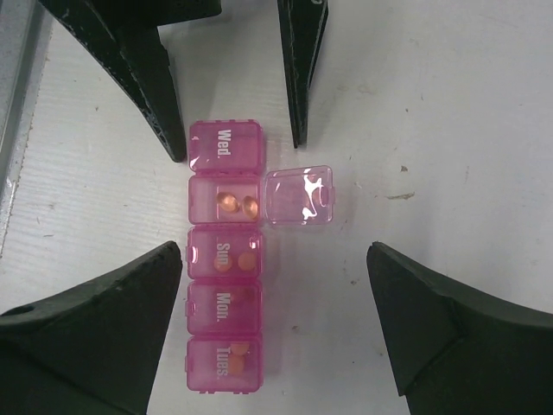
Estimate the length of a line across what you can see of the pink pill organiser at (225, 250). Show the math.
Actual span ≈ 13.3 cm
Edge pixels: (255, 390), (262, 134)
Span in pixels = √((262 − 255)² + (390 − 134)²) = 256 px
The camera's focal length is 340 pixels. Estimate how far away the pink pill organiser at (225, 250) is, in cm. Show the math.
Distance from the camera = focal length × actual span / span in pixels = 340 × 13.3 / 256 = 17.7 cm
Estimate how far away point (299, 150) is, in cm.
20.1
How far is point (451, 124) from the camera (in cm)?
19.7
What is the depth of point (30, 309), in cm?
7.7
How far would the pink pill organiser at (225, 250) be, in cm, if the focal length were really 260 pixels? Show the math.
Distance from the camera = focal length × actual span / span in pixels = 260 × 13.3 / 256 = 13.5 cm
